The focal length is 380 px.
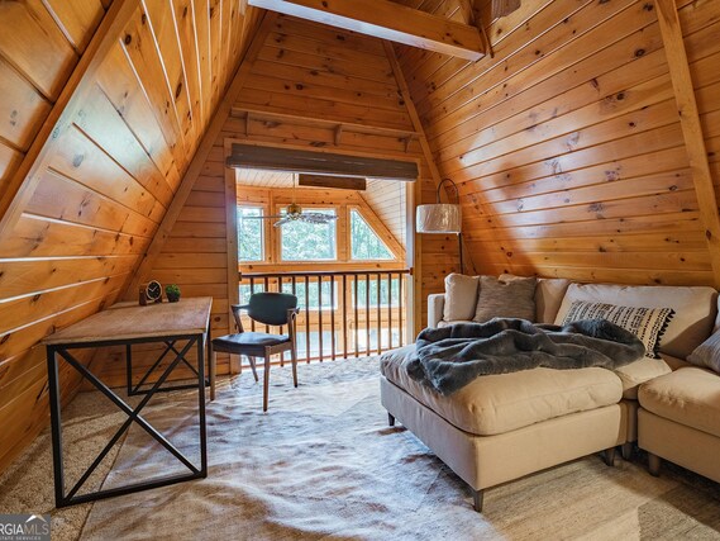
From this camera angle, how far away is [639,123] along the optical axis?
2.15 m

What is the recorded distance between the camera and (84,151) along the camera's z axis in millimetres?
1203

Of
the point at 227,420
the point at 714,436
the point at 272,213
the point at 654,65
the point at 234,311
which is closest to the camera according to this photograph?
the point at 714,436

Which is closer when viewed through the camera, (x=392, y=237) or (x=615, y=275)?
(x=615, y=275)

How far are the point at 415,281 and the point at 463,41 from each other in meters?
2.25

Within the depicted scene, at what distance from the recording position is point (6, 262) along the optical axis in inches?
44.1

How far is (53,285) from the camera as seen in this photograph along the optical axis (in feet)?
5.13

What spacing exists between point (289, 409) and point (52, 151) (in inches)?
85.4

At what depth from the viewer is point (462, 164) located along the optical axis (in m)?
3.64

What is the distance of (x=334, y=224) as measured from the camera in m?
6.75

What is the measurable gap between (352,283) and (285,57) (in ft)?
13.5

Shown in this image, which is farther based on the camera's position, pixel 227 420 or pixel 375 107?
pixel 375 107

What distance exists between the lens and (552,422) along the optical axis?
1715 millimetres

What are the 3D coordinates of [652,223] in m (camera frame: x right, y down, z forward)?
(1.94, -0.31, 2.46)

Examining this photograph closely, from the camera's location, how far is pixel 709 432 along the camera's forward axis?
61.5 inches

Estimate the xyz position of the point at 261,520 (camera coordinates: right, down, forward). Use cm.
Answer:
(-40, 103, 159)

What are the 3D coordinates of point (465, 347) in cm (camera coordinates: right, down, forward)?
(53, 39, 189)

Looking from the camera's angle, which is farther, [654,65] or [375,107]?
[375,107]

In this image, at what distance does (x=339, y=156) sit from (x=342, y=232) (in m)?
3.15

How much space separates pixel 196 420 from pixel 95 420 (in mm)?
667

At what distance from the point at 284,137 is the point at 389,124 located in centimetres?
105

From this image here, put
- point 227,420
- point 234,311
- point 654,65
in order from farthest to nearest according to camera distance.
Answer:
point 234,311 → point 227,420 → point 654,65

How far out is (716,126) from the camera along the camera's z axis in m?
1.86
